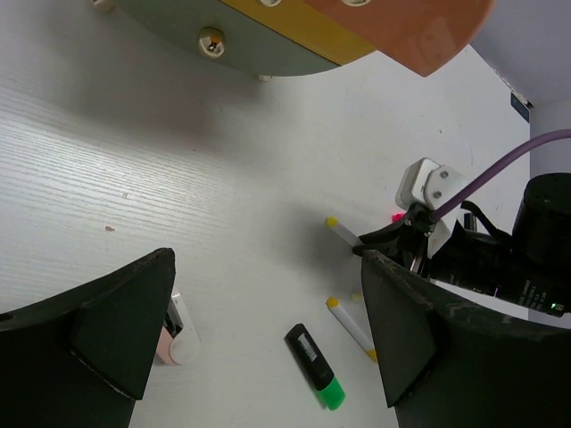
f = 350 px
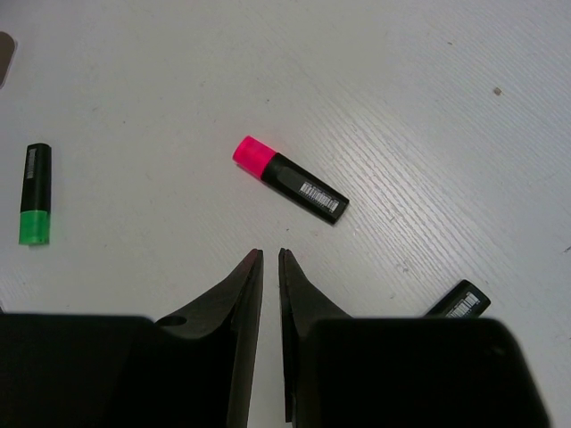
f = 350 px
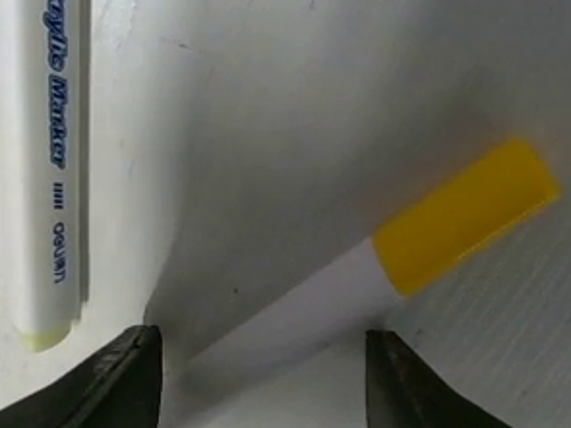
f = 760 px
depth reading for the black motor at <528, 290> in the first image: 11.5 in
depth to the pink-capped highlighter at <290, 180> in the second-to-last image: 11.2 in
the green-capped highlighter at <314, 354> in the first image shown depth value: 14.7 in
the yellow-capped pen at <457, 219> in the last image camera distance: 5.0 in
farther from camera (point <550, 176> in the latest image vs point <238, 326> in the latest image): point <238, 326> in the latest image
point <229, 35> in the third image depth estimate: 4.6 in
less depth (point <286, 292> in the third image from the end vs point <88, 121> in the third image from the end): point <88, 121> in the third image from the end
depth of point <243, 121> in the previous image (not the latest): 12.6 in
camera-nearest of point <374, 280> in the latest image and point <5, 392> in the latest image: point <374, 280> in the latest image
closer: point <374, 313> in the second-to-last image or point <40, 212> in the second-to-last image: point <374, 313> in the second-to-last image
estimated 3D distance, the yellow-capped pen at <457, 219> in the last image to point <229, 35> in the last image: 1.9 in
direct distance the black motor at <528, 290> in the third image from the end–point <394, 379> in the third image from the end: 10.1 in
